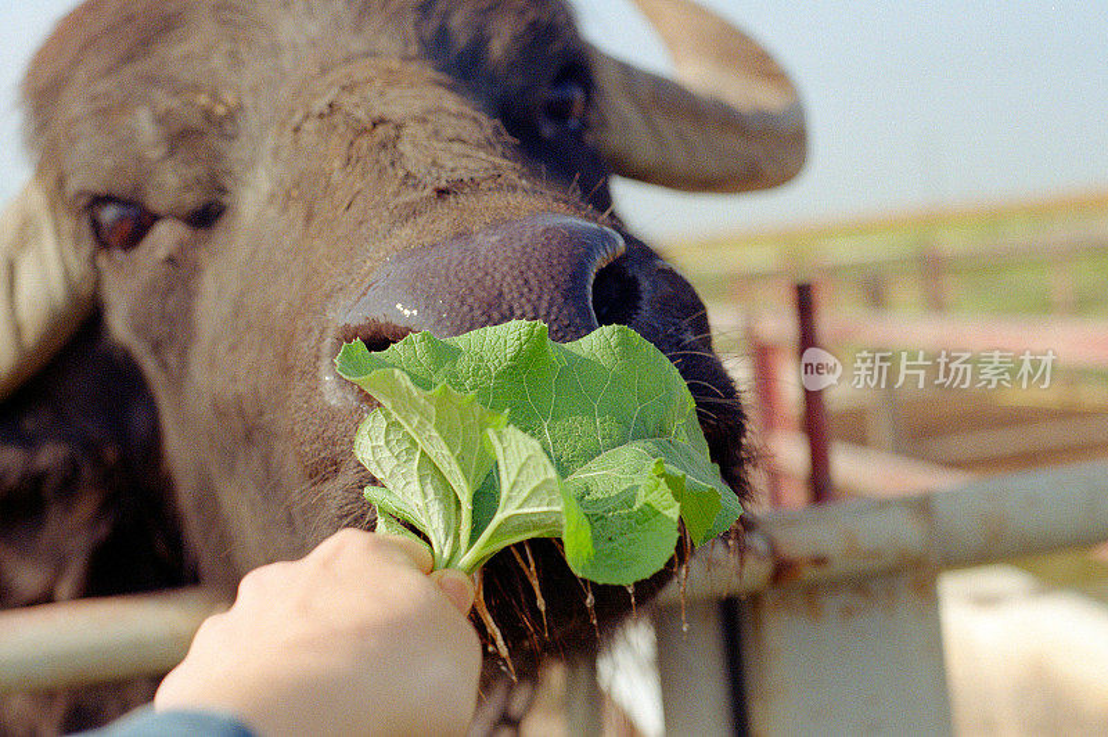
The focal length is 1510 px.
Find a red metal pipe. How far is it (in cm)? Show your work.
Position in the image: (813, 402)
Edges: (802, 283), (821, 502)
Size in pixels = sqrt((821 - 802)^2 + (502 - 283)^2) = 220 px
Actual size ≈ 32.0 cm
Distance = focal length * actual size / size in pixels = 1510 * 32.0 / 220 = 219.6 cm
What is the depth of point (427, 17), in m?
2.105
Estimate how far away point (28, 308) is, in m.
2.448
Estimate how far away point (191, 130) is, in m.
2.058
